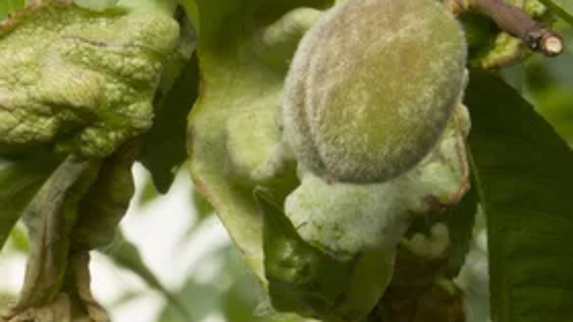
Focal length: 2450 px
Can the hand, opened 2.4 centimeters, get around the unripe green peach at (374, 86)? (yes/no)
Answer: no
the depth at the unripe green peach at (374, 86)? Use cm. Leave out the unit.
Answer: 42.0
